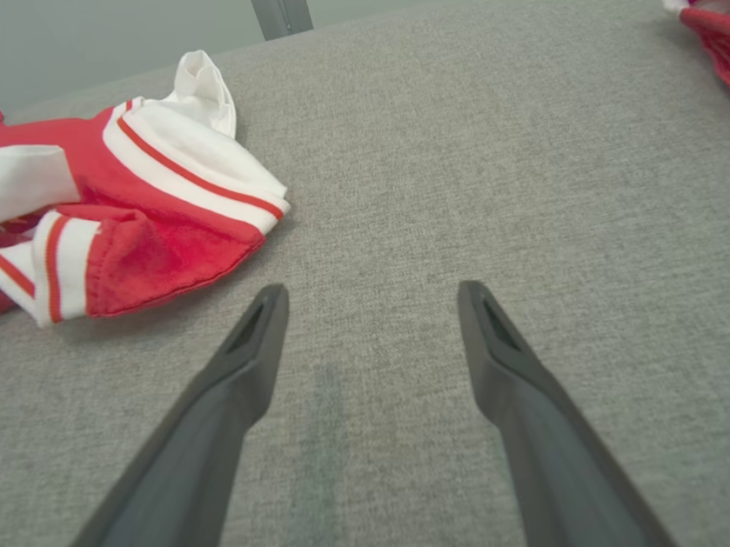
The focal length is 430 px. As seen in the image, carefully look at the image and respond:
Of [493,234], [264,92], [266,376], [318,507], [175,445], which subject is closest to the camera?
[175,445]

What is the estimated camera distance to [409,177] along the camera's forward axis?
17.0 cm

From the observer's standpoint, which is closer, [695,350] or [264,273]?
[695,350]

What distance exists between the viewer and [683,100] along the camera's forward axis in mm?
173

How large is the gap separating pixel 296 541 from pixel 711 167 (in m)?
0.177

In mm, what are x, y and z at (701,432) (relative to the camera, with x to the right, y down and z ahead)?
(80, 38, 102)

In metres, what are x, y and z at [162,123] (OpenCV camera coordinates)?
(-0.087, -0.064, 0.179)

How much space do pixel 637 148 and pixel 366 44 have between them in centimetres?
17.9

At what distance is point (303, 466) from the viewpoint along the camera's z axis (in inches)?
4.42

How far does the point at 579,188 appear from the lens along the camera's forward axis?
15.2 cm

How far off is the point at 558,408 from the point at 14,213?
0.184 m

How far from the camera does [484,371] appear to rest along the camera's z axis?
0.085 m

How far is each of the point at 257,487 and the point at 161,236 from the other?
9.4 centimetres

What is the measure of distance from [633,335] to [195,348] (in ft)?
0.428

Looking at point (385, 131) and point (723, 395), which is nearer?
point (723, 395)

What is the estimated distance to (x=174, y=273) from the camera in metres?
0.141

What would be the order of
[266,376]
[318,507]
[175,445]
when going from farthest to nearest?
1. [318,507]
2. [266,376]
3. [175,445]

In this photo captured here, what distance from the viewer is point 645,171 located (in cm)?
15.2

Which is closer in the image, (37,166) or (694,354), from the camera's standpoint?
(694,354)

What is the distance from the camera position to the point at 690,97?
0.568 feet

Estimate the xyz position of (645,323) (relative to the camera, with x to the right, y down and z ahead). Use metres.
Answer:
(0.077, 0.014, 0.119)

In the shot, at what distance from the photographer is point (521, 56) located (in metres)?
0.218

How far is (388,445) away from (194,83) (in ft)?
0.636
